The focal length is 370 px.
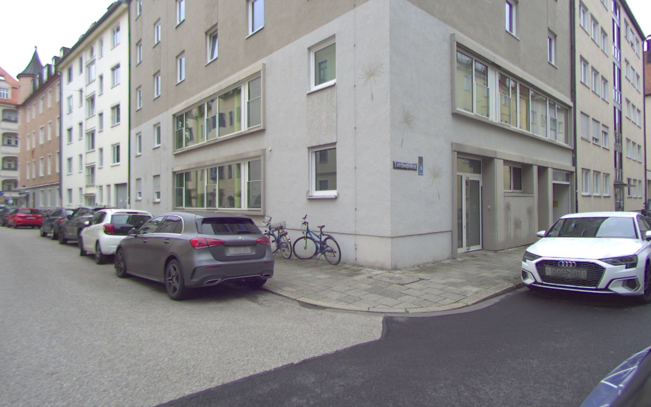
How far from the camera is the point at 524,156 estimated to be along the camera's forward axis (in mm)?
13225

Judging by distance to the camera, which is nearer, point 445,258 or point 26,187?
point 445,258

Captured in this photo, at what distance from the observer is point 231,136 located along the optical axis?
13.7 m

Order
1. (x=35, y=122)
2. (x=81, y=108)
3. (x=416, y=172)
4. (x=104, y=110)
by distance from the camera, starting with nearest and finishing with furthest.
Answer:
(x=416, y=172) < (x=104, y=110) < (x=81, y=108) < (x=35, y=122)

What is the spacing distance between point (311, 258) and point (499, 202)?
6256 millimetres

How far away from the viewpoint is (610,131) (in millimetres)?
23163

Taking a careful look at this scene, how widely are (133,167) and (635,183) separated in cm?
3236

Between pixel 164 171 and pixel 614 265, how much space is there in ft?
61.2

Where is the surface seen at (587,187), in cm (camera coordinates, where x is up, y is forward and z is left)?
(79, 1951, -1342)

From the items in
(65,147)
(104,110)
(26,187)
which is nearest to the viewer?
(104,110)

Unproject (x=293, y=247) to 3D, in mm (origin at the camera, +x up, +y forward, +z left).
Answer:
(-1165, 10251, 893)

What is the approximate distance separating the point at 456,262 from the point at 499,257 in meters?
1.68

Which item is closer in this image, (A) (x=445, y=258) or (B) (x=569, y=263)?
(B) (x=569, y=263)

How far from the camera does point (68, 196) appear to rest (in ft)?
112

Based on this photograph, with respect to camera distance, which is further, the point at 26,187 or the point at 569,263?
the point at 26,187

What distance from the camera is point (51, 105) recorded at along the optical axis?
123 feet

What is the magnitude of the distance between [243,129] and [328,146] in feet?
14.8

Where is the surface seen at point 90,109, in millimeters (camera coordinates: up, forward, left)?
(7496, 30046, 19389)

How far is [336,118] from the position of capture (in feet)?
31.7

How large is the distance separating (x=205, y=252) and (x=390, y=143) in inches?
185

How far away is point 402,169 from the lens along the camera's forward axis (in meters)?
8.66

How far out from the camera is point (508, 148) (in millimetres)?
12656

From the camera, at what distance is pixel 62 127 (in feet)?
114
